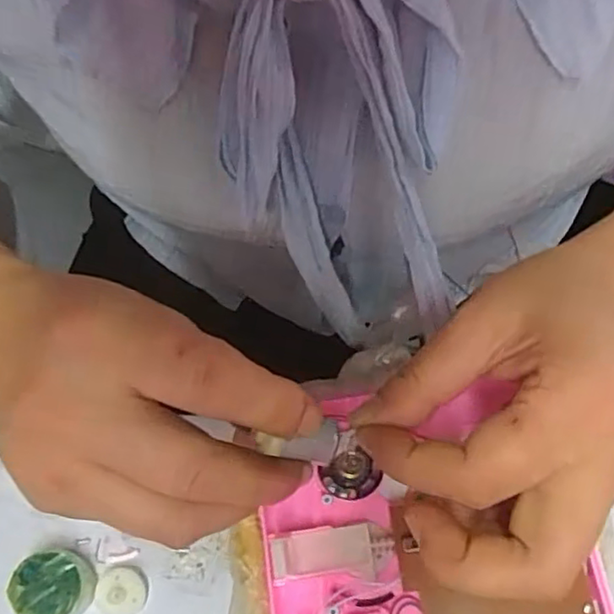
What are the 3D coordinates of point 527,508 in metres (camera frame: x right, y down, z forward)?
(0.066, 0.061, 0.176)

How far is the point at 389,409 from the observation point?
0.203 meters

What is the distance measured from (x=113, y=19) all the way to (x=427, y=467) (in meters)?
0.178

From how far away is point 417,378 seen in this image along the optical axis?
0.205 meters

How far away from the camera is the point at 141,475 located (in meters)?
0.178

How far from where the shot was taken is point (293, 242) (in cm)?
28.3

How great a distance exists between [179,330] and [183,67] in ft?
0.370

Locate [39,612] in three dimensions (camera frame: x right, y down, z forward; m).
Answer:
(-0.117, 0.135, 0.265)

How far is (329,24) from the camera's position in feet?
0.769

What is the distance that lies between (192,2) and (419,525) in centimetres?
18.6

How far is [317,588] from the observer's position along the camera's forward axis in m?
0.248

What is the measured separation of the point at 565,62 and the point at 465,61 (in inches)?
1.33

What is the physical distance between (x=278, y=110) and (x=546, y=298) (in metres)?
0.106

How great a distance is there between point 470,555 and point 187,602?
0.161 metres

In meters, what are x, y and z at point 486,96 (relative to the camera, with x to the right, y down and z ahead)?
(0.065, -0.073, 0.236)

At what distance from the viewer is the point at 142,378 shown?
170mm

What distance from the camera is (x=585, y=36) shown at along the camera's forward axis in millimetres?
221

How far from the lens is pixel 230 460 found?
0.606 ft
